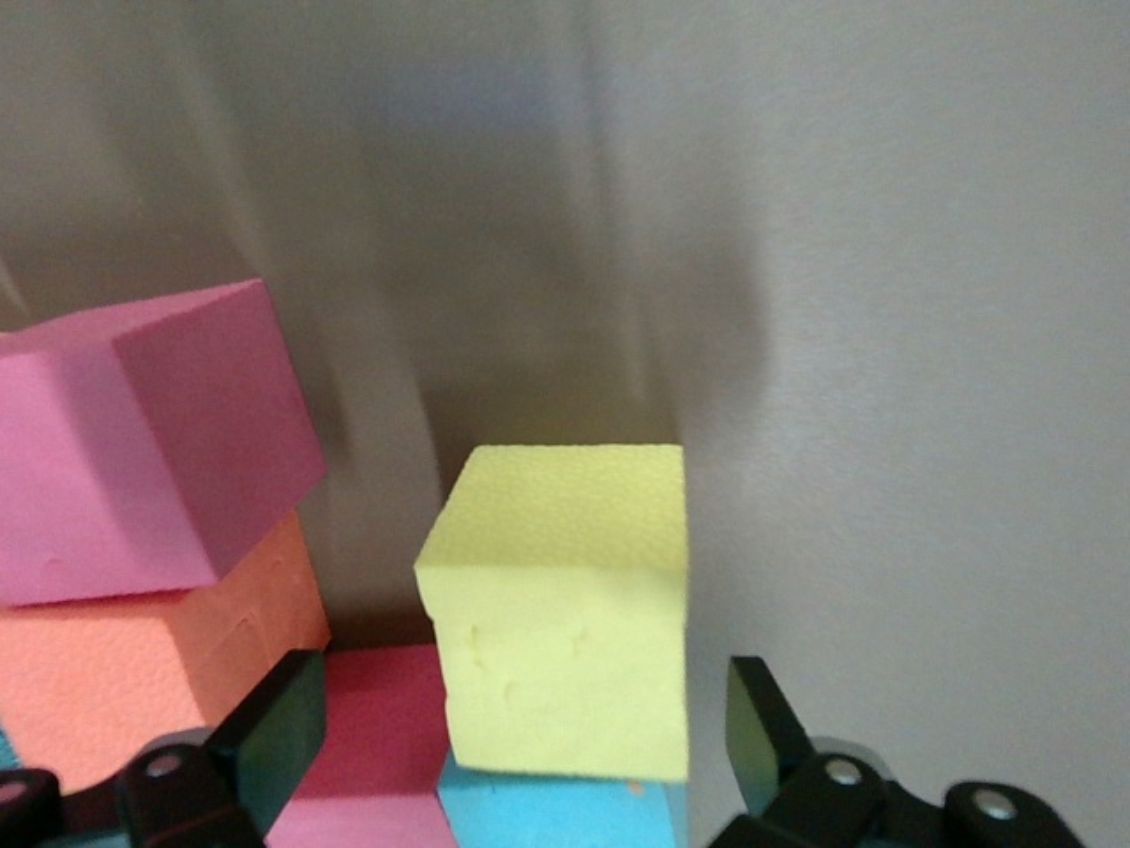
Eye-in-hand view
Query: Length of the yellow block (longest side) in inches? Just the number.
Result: 3.3
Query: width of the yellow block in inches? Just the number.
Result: 2.2
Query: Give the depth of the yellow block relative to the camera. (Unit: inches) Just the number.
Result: 5.7
